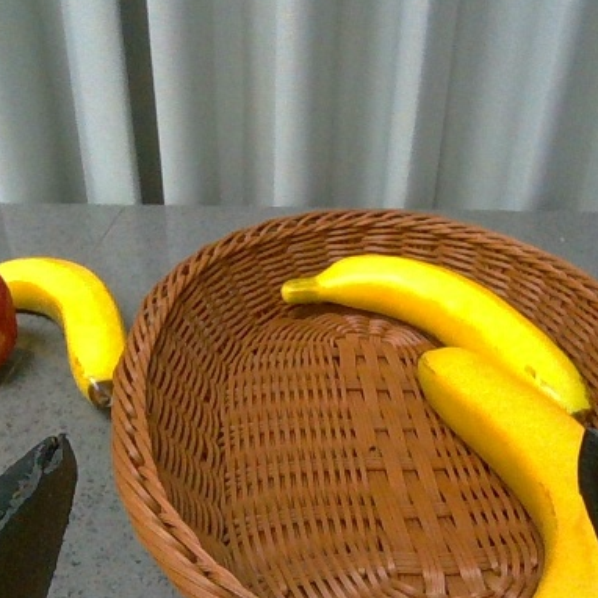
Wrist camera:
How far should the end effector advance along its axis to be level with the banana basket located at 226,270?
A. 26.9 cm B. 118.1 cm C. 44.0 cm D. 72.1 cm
A.
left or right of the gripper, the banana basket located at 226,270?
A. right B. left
B.
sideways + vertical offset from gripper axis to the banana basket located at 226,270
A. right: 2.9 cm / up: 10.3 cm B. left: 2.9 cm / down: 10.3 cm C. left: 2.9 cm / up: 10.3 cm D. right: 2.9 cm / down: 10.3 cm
B.
